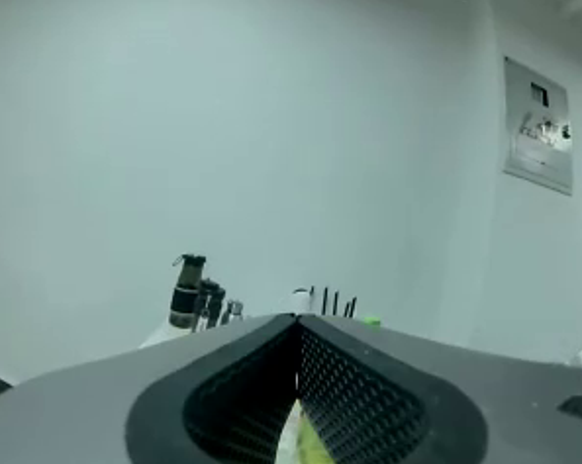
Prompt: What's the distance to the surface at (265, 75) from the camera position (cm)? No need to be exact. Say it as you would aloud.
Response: One hundred fifteen centimetres

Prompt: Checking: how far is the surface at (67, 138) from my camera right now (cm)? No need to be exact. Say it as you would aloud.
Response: One hundred eight centimetres

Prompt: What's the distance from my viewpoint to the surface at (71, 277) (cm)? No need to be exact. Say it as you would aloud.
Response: One hundred eleven centimetres

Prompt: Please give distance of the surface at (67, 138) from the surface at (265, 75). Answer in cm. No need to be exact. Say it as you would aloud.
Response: Ninety-three centimetres

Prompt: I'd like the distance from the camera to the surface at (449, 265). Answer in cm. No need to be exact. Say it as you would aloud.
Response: One hundred twenty-five centimetres

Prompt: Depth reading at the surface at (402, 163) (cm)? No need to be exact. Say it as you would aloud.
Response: One hundred twenty-two centimetres

